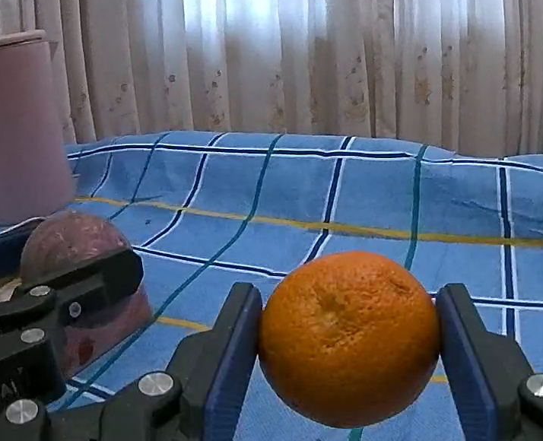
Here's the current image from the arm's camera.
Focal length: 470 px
If you measured straight from the spot at x=419, y=1 to the spot at x=94, y=123 with a ruler, what would you get, in cm? 122.8 cm
I'd like the distance from the camera to the spot at x=94, y=123. (Unit: cm) 113.3 cm
Quick one: depth of the spot at x=345, y=204, in cm? 41.5 cm
The spot at x=416, y=414 further away than the spot at x=419, y=1? (Y/N) N
distance from camera to the spot at x=39, y=282, in cm? 14.1 cm
What's the distance to the spot at x=507, y=56 from the camera position, in cm? 187.2 cm
